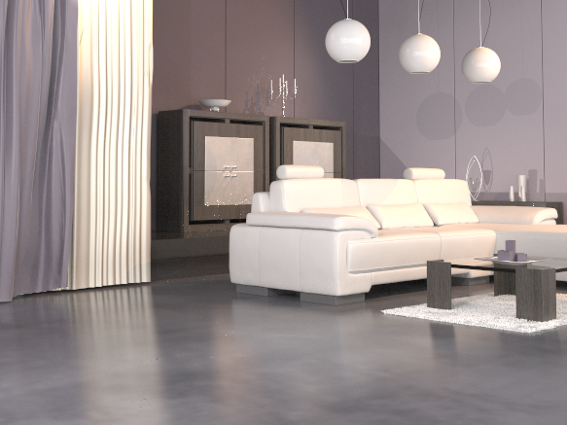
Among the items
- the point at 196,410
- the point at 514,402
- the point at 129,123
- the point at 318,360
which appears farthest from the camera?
the point at 129,123

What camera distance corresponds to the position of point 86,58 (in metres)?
5.76

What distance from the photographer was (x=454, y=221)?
7.00 m

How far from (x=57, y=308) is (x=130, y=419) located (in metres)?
2.43

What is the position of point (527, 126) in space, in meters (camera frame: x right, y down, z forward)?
(2.47, -0.88, 8.92)

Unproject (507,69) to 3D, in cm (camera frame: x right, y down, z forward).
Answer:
(231, -149, 904)

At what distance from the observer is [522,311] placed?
4727mm

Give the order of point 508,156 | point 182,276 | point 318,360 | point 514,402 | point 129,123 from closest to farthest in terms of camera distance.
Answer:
point 514,402 → point 318,360 → point 129,123 → point 182,276 → point 508,156

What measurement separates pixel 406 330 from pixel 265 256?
4.59 feet

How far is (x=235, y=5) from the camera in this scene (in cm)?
840

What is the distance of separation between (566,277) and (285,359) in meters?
3.19

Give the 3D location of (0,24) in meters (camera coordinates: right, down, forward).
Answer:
(-1.74, -1.15, 5.11)

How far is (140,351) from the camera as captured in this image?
375 cm

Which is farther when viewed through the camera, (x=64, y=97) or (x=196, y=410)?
(x=64, y=97)

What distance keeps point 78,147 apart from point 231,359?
103 inches

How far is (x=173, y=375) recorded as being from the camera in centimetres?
330

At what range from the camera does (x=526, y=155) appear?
8939 mm

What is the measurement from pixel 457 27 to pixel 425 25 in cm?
41

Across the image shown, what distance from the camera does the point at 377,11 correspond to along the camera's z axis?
33.1 feet

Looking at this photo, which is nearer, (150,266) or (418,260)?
(418,260)

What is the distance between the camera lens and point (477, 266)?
492 centimetres

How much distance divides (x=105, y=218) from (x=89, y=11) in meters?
1.44

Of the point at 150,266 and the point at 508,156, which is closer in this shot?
the point at 150,266
